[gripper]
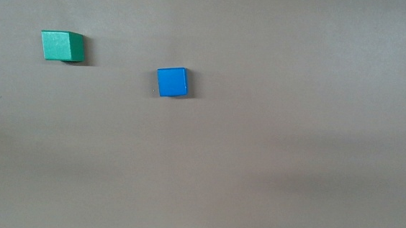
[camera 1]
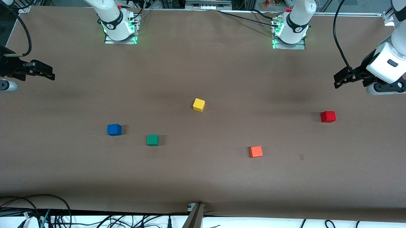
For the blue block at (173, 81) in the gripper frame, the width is 6 centimeters.
